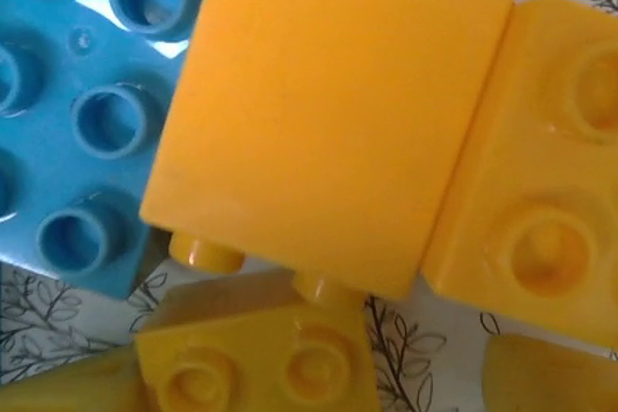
Which way, right or left, should the blue brick at pixel 59,60 be shifted to be centred horizontally in the image?
right
quick one: does the blue brick at pixel 59,60 move right or left to get to the larger yellow brick at pixel 336,102?
right
